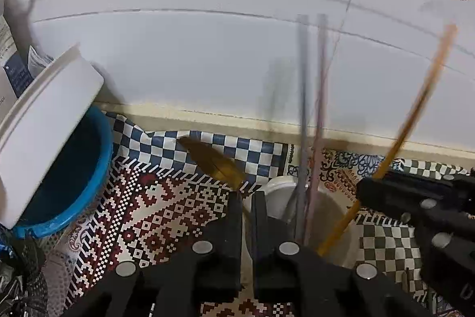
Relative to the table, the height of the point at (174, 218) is 0.0 centimeters.
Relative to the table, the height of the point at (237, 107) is 5.6 centimeters.
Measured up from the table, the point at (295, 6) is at 18.5 centimeters.
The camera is 25.3 centimeters above the table.
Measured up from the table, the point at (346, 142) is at 3.5 centimeters.
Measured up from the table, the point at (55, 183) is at 4.7 centimeters.
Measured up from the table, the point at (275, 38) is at 14.8 centimeters.
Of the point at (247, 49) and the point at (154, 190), the point at (247, 49) is higher.
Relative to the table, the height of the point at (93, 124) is 5.2 centimeters.
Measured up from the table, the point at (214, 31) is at 14.9 centimeters.
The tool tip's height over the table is 13.2 centimeters.
